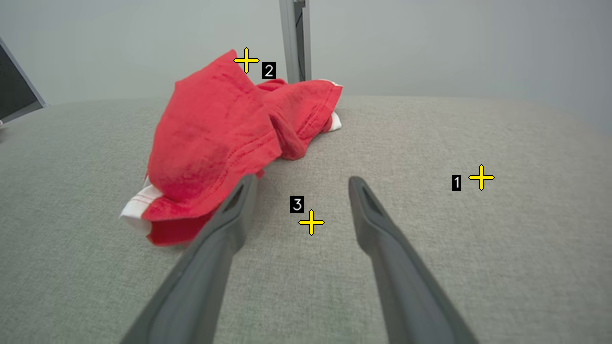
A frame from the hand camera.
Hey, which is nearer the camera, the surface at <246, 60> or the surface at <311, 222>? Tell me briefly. The surface at <311, 222> is closer.
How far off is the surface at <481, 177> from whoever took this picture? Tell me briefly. Roughly 209 mm.
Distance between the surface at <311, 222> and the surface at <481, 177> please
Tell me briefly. Close to 161 mm.
